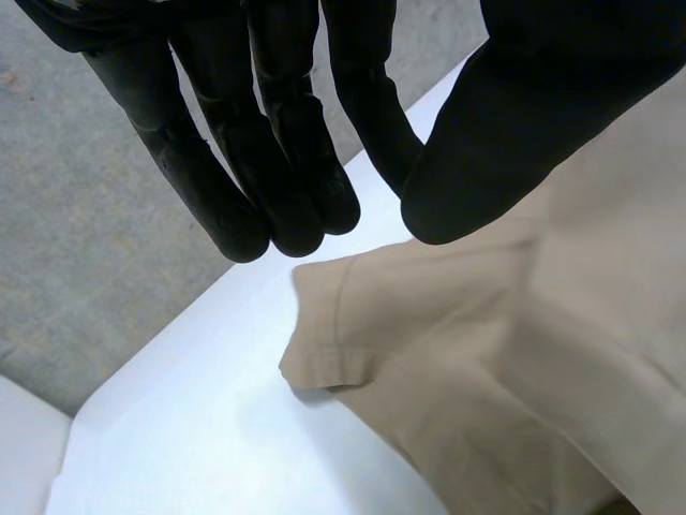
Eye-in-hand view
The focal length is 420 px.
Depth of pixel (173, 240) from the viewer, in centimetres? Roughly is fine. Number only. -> 70
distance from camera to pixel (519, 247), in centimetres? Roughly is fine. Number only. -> 36
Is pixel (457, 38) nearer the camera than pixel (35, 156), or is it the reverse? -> pixel (35, 156)
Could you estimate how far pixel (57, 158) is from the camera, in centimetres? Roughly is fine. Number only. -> 61
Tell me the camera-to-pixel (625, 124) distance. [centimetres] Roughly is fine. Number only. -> 39
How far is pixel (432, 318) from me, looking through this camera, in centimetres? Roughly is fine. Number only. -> 36
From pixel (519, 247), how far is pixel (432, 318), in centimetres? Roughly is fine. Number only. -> 10
